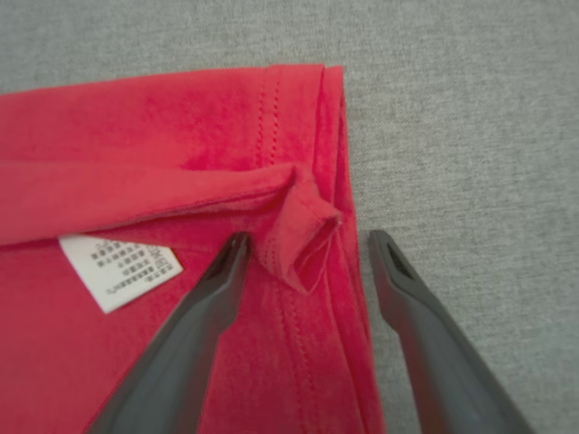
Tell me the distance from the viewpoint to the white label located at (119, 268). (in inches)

Roughly 3.8 inches

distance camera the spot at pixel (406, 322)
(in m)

Roughly 0.074 meters

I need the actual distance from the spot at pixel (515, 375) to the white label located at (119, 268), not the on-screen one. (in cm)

Roughly 13.1 centimeters

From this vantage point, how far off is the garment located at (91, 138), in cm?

Roughly 10.4 centimeters

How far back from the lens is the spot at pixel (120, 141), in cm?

Roughly 10.3 centimeters

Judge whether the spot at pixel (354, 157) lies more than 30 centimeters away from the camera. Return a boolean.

False

